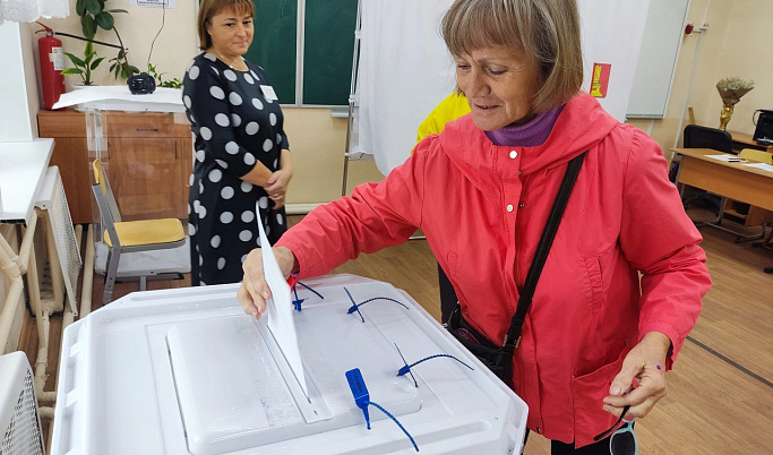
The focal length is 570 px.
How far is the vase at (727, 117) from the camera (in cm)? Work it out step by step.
Edges: (730, 104), (721, 130)
True size ≈ 24.9 cm
Size in pixels = sqrt((730 - 721)^2 + (130 - 104)^2) = 28 px
Depth = focal length * true size / size in pixels = 570 * 24.9 / 28 = 506.9 cm
